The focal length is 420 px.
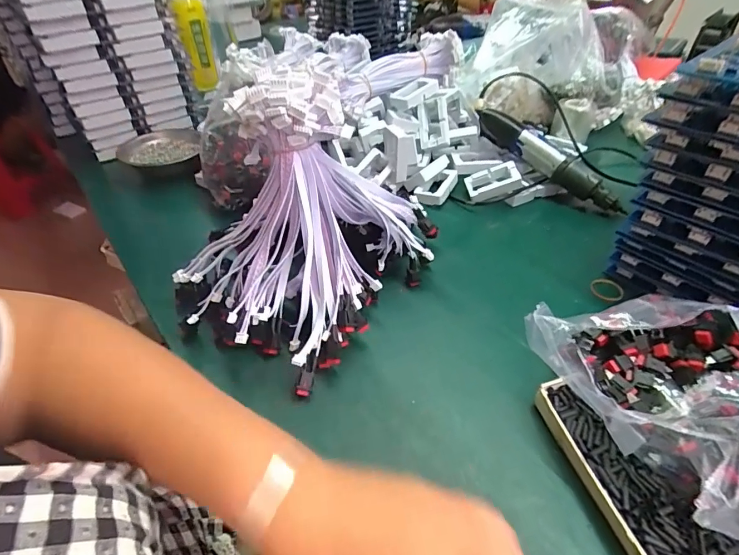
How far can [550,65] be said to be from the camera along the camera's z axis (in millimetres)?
726

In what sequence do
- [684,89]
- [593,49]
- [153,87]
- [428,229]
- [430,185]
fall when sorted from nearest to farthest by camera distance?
[684,89], [428,229], [430,185], [593,49], [153,87]

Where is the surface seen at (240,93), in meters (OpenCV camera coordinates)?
(-0.107, -0.151, 0.348)

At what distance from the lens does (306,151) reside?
365mm

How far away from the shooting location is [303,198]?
1.234 feet

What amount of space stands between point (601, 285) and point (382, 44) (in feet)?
2.622

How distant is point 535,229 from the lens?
1.683ft

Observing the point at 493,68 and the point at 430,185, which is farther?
the point at 493,68

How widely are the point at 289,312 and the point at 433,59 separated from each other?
0.452m

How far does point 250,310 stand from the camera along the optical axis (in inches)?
14.21

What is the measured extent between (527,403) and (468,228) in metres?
0.237

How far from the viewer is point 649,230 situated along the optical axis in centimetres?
40.7

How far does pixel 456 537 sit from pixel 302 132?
0.291 metres

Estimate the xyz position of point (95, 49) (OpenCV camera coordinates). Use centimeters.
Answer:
(-39.3, -32.7, 60.5)

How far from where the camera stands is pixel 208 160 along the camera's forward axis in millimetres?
541

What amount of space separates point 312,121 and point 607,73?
1.797 ft

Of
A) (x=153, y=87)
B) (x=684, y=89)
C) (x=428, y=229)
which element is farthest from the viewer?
(x=153, y=87)

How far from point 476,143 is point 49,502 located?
0.589 m

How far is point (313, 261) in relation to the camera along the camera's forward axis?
0.381m

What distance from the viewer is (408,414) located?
34.4 centimetres

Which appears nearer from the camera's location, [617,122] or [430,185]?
[430,185]

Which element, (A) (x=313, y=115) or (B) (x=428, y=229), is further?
(B) (x=428, y=229)

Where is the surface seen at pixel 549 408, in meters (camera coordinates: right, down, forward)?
(0.135, 0.098, 0.315)
